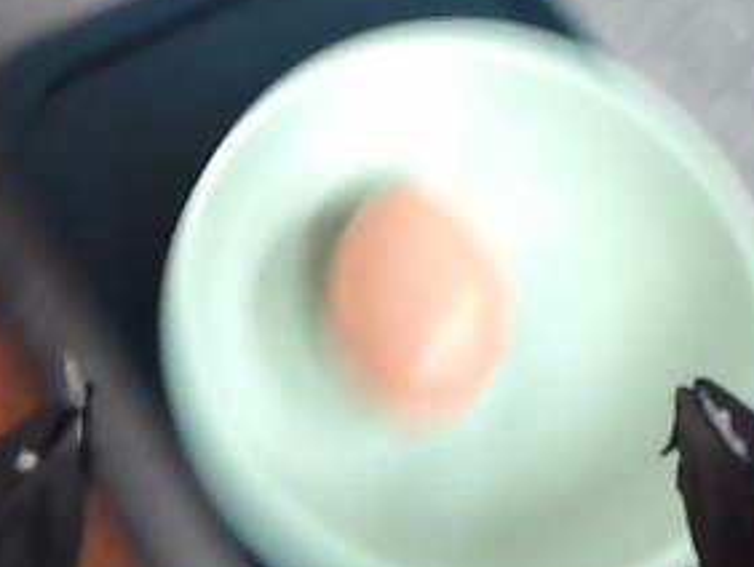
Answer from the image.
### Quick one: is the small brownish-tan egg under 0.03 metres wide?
No.

